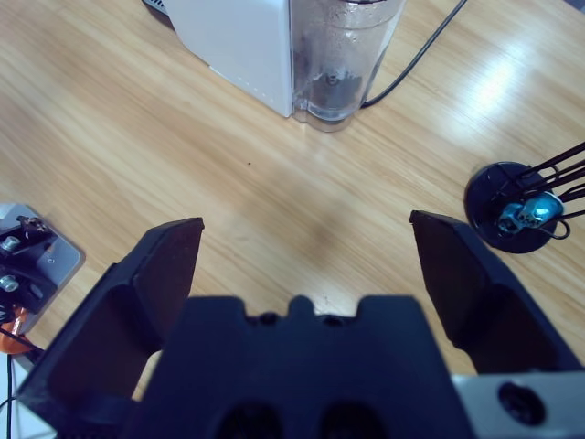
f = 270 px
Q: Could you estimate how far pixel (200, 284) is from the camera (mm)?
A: roughly 302 mm
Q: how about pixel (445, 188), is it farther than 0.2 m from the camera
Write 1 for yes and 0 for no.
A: 1
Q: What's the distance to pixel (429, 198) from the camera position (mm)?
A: roughly 324 mm
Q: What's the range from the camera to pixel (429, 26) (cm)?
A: roughly 36.7 cm
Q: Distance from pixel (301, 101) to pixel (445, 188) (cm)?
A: roughly 19.9 cm
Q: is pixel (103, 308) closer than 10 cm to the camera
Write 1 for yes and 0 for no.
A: 1
